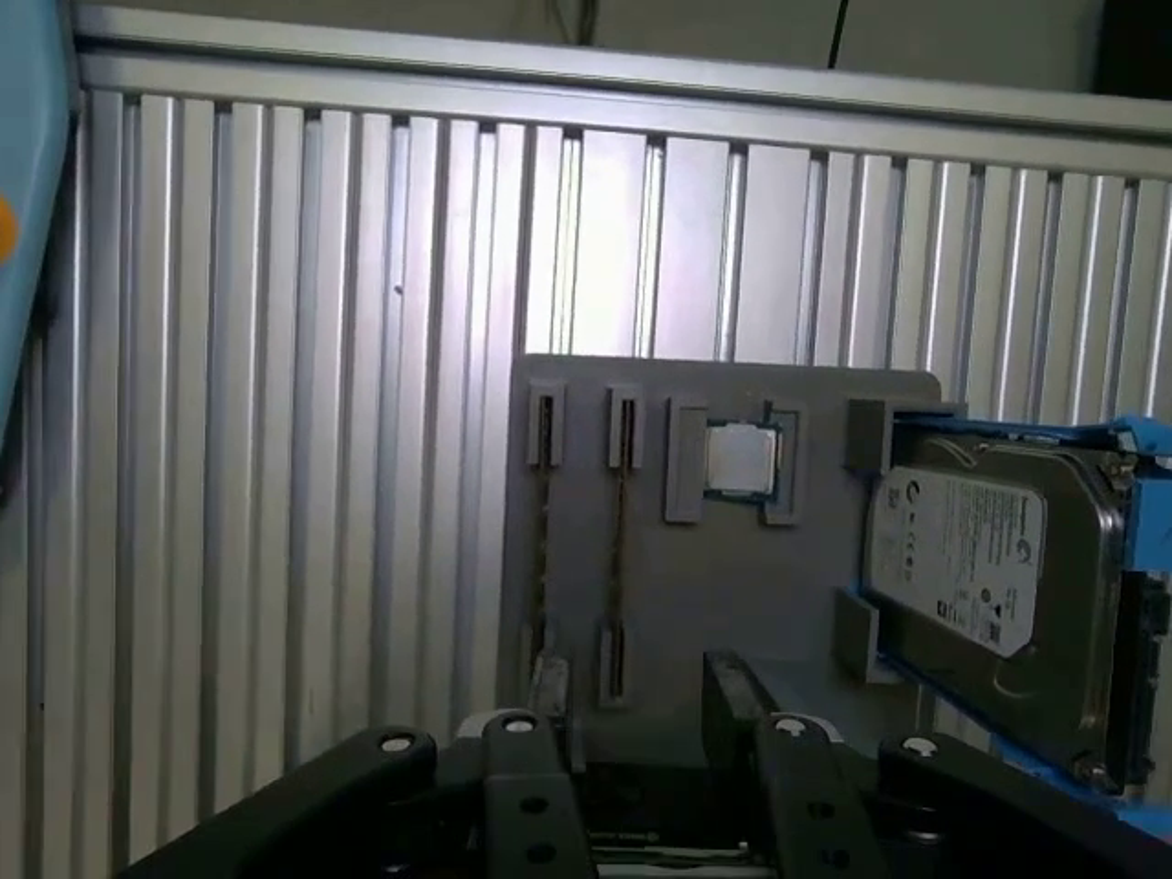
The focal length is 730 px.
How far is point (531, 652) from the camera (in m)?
0.34
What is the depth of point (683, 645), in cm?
34.7
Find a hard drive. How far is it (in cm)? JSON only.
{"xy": [998, 585], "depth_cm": 24.8}
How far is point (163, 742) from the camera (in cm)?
34.6
